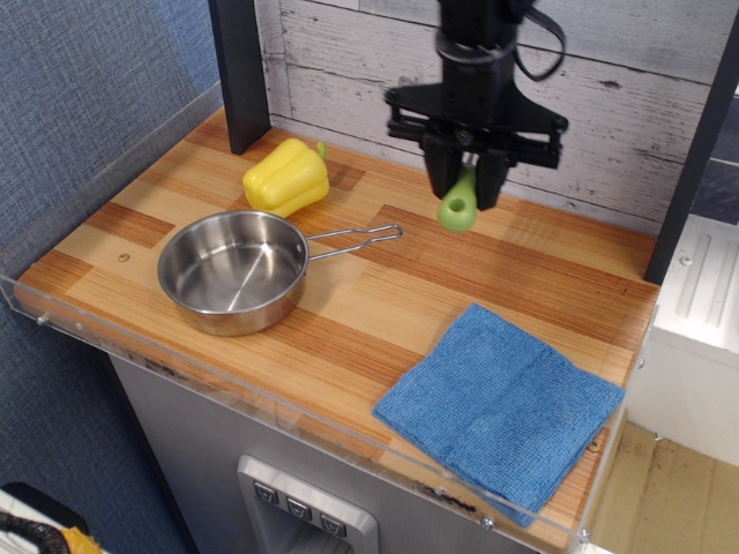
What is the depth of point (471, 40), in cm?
33.9
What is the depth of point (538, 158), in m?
0.39
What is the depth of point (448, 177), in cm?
42.0
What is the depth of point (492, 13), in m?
0.32
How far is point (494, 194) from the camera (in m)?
0.41
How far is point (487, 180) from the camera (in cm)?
40.4
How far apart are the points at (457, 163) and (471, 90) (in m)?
0.08
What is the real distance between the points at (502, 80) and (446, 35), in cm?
4.5
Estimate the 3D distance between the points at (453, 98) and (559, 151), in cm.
6.6
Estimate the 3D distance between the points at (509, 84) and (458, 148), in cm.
4.5
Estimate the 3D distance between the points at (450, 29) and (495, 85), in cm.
3.8
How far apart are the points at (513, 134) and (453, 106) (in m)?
0.04
